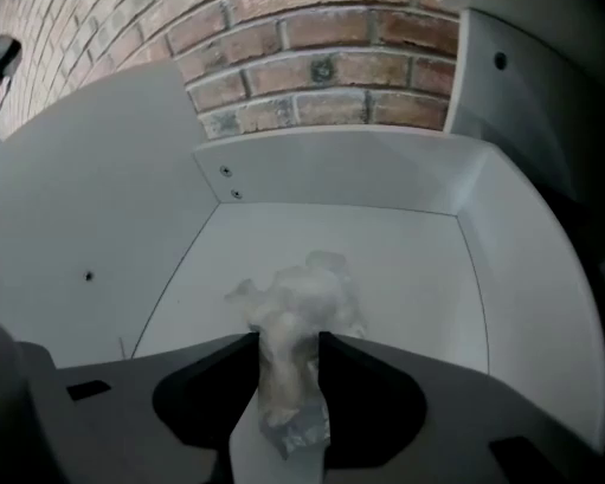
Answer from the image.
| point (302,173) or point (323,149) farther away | point (302,173) |
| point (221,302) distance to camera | 5.8 in |
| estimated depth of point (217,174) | 7.9 in |
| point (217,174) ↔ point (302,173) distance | 4.3 in |
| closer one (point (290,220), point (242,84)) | point (290,220) |
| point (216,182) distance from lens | 8.3 in |
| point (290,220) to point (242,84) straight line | 10.1 in |
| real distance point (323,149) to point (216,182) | 5.7 in |
